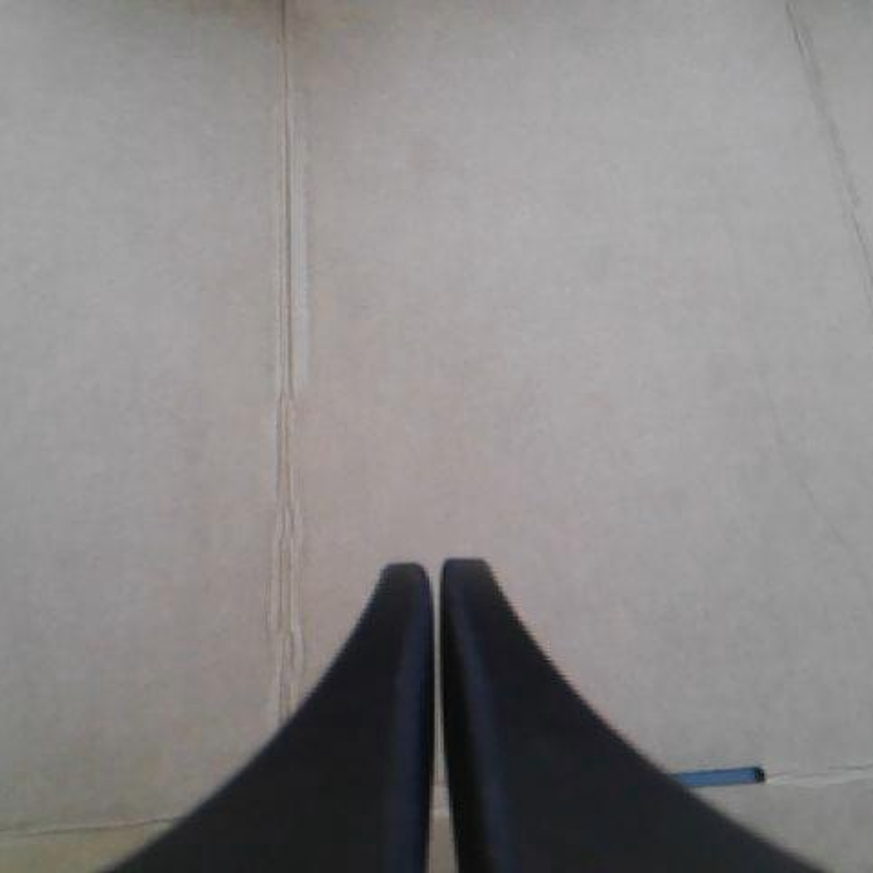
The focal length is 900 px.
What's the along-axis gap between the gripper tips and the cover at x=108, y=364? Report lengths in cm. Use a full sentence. The cover at x=108, y=364 lies ahead of the gripper tips, along the gripper axis, by 15.8 centimetres.
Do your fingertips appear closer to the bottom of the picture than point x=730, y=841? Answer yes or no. No.
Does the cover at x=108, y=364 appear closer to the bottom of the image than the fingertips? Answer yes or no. No.
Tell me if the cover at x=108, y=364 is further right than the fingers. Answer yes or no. no
